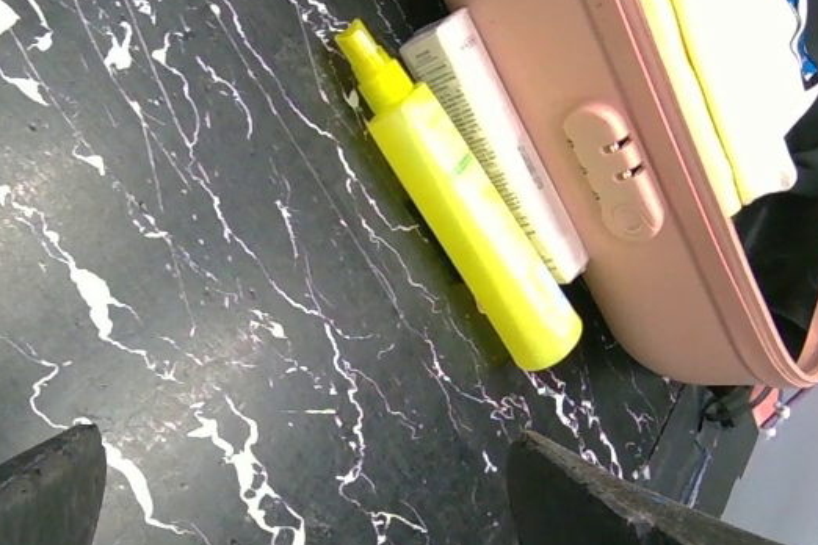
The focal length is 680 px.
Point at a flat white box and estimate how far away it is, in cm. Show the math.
Location: (492, 133)
Opposite edges: (429, 25), (568, 283)
Size in pixels = √((568 - 429)² + (283 - 25)²) = 293 px
Actual size ≈ 16.4 cm
Depth = focal length × actual size / size in pixels = 680 × 16.4 / 293 = 38.1 cm
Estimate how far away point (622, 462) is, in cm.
48.7
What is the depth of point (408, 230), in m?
0.365
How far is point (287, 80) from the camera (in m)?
0.322
